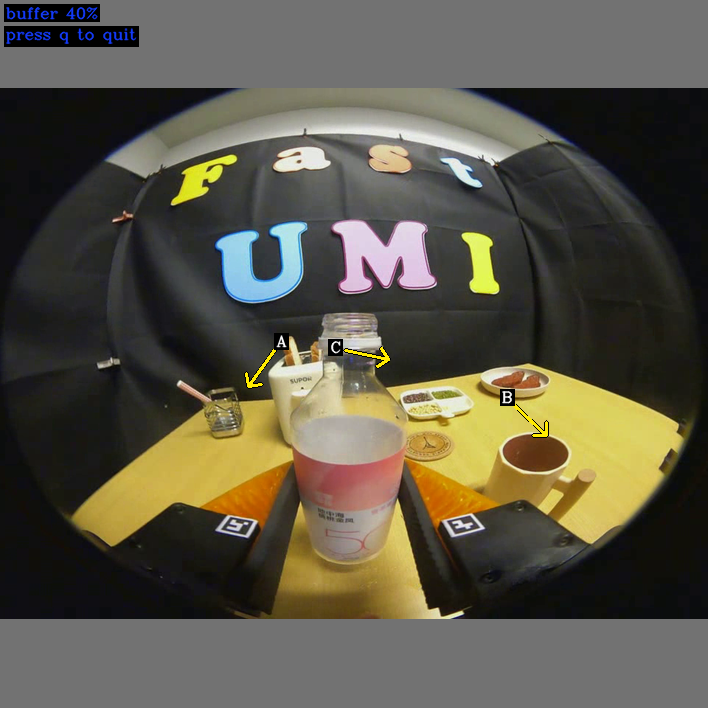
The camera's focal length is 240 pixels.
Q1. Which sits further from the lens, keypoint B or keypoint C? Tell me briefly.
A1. Keypoint C sits farther back.

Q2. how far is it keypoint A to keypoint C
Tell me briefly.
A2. roughly 17.8 inches

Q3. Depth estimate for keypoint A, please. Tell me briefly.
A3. Its depth is about 27.4 inches.

